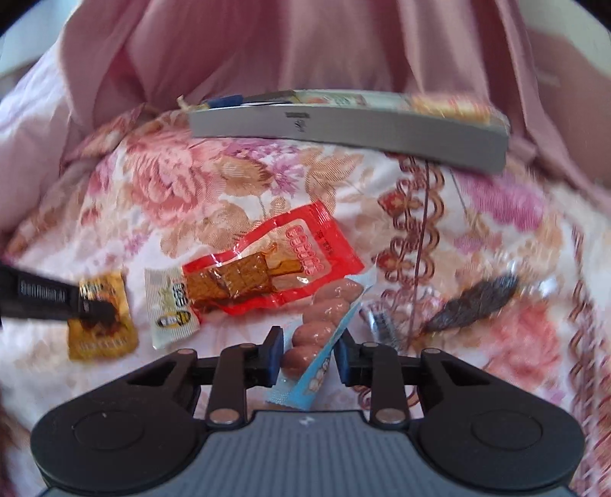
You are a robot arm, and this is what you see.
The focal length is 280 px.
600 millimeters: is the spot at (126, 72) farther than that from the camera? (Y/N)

N

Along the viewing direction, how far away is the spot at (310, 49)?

~393 millimeters

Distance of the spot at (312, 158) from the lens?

~231 millimeters

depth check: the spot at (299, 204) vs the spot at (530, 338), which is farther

the spot at (299, 204)

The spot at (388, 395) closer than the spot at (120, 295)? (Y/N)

Y

